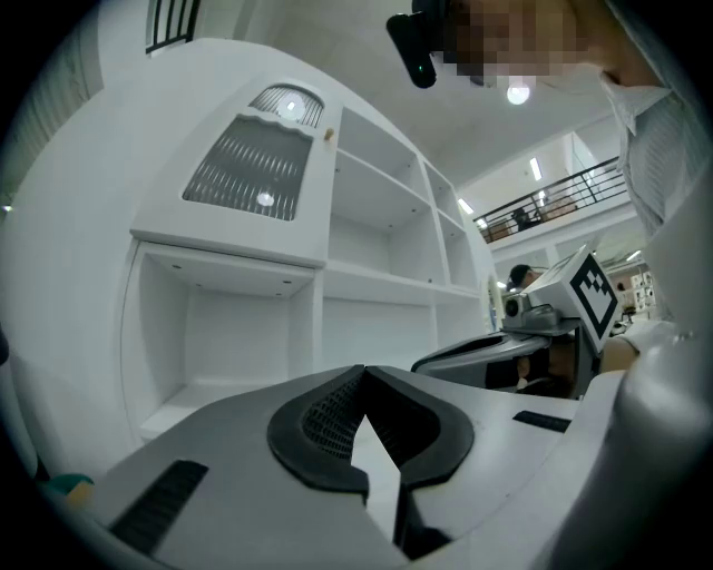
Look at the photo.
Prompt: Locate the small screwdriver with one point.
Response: Not found.

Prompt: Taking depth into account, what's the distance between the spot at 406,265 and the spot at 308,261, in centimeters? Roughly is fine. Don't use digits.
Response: Forty-six centimetres.

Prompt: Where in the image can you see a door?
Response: 246,168

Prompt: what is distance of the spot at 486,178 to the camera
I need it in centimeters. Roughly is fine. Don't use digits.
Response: Two hundred eighty-nine centimetres.

